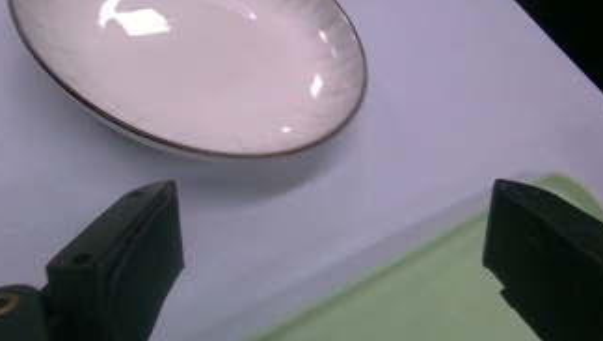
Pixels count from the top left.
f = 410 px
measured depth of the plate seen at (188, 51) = 22.8 cm
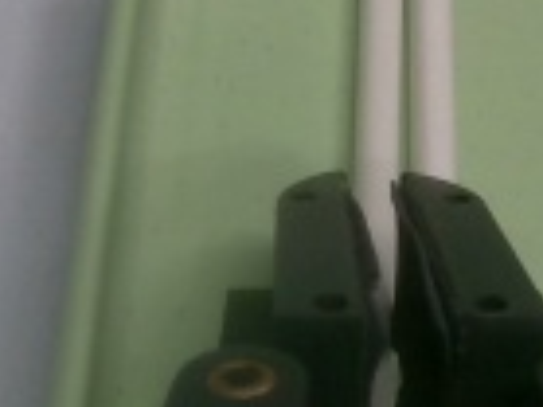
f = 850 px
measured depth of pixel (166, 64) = 11.8 cm
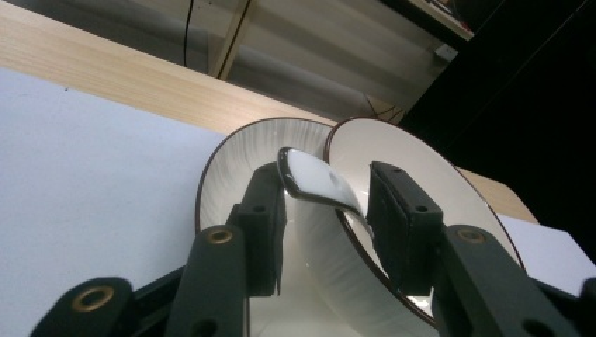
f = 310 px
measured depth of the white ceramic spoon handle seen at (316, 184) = 8.7 cm
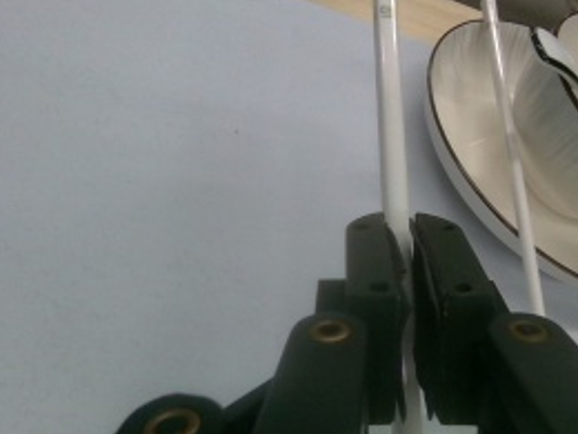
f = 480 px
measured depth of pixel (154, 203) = 19.0 cm
